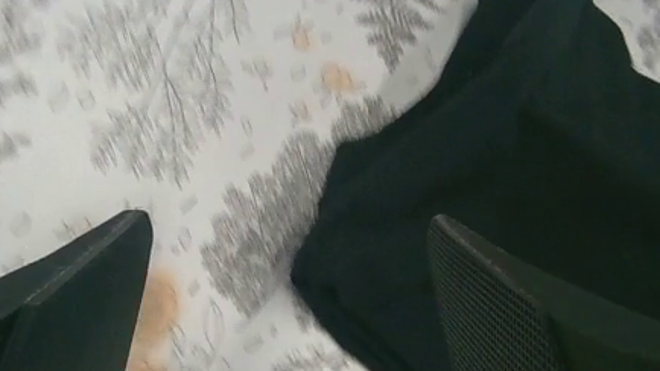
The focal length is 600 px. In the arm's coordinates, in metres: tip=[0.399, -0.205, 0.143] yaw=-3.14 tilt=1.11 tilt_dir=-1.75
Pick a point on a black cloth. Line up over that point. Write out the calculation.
Black cloth: pixel (593, 172)
Where the gripper would land: (190, 246)
Offset right in the picture ≈ 0.201 m
Offset up in the picture ≈ 0.041 m
Picture right, in the arm's axes = (cos(yaw), sin(yaw)) = (cos(-3.14), sin(-3.14)) = (-1.000, -0.002)
Picture up, in the arm's axes = (-sin(yaw), cos(yaw)) = (0.002, -1.000)
Move = offset right × picture right + offset up × picture up = 0.201 × (-1.000, -0.002) + 0.041 × (0.002, -1.000) = (-0.201, -0.041) m
Target = tip + move = (0.399, -0.205) + (-0.201, -0.041) = (0.198, -0.246) m
Length of the move = √((-0.201)² + (-0.041)²) = 0.205 m
Already lined up (within 0.02 m)? 0.205 ≥ 0.02, so no
